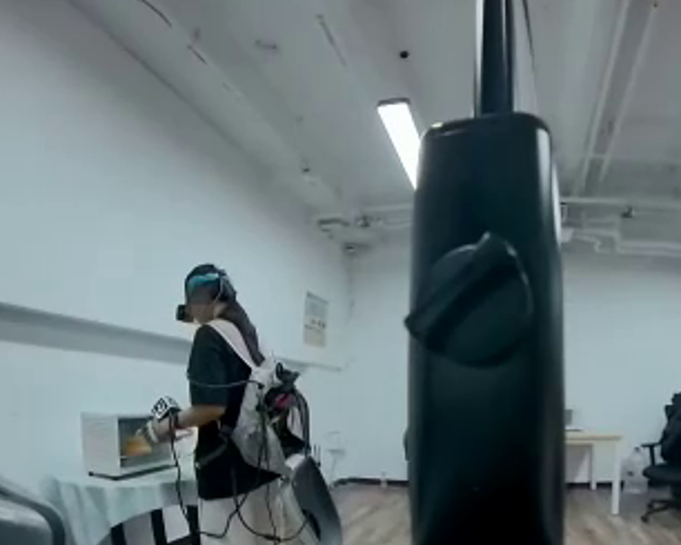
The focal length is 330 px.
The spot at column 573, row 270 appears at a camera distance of 3.1 metres.
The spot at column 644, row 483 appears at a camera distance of 1.9 metres.
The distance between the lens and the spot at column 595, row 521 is 1.5 metres.
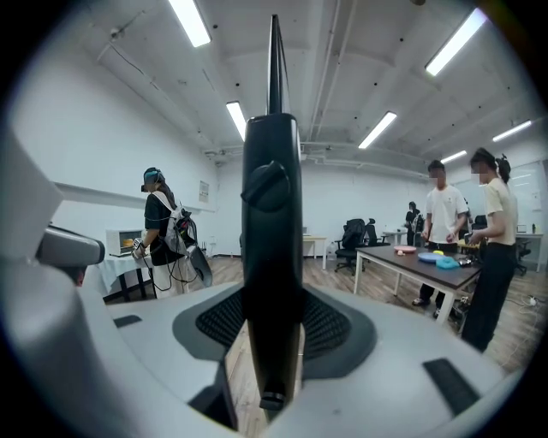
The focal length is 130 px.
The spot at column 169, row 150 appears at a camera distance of 1.9 metres.
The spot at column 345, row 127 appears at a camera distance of 2.6 metres.
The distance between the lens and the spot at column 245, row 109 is 2.1 metres.
